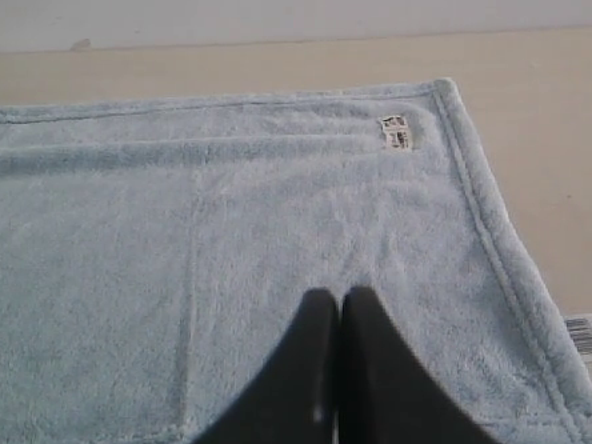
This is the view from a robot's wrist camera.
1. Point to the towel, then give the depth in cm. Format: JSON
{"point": [159, 254], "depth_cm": 41}
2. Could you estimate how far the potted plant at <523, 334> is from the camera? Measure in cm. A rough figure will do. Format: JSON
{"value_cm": null}
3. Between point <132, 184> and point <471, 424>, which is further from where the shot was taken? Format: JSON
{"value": "point <132, 184>"}
